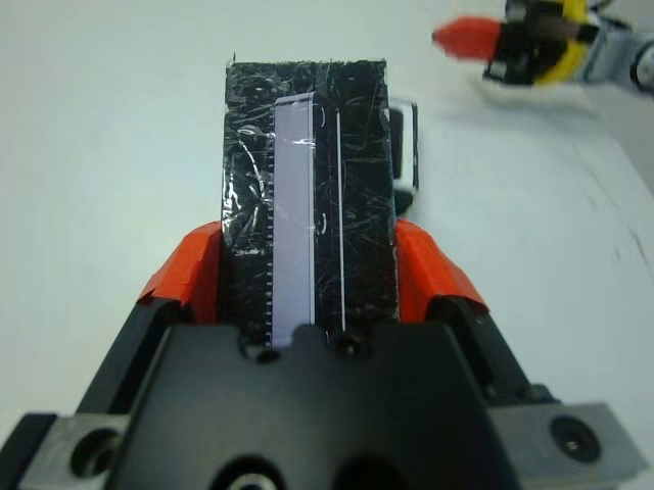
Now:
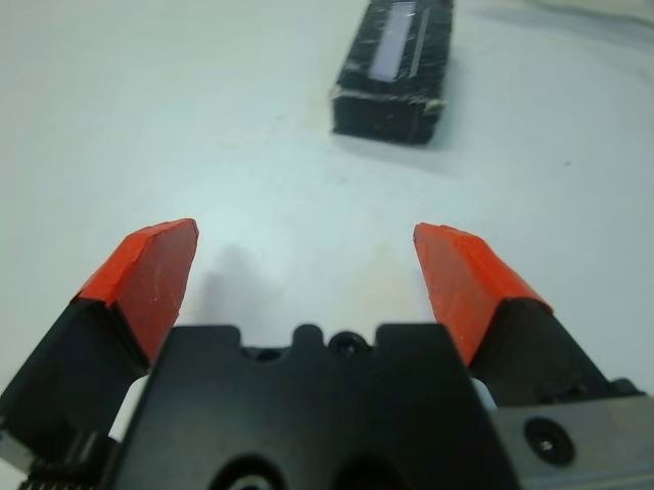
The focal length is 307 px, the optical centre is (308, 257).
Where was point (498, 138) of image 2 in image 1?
[464, 208]
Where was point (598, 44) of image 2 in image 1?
[536, 122]
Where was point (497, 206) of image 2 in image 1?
[472, 270]
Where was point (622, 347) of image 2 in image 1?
[587, 394]
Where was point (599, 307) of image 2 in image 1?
[564, 360]
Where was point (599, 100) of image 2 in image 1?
[541, 173]
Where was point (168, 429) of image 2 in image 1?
on the gripper
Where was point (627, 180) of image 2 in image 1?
[572, 244]
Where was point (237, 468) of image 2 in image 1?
on the gripper
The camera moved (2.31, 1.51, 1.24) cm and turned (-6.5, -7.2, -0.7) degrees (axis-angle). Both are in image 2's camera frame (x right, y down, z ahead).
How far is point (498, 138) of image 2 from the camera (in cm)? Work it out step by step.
Same point in image 1: (464, 208)
Lens distortion: small
Corrected for the turn = (464, 208) rotated by (6.5, 7.2, 0.7) degrees = (522, 168)
Disparity in y = 168 - 138 = 30 px
Pixels from centre = 168 - 257 = -89 px
Depth = (focal length * move down - pixels from centre * move ahead) / disparity = (307 * 1.51 - (-89) * 1.24) / 30 = (463.57 - (-110.36)) / 30 = 573.93 / 30 = 19.1 cm
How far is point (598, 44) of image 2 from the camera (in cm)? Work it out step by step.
Same point in image 1: (536, 122)
Lens distortion: too large to triangulate
Depth ≈ 25.6 cm
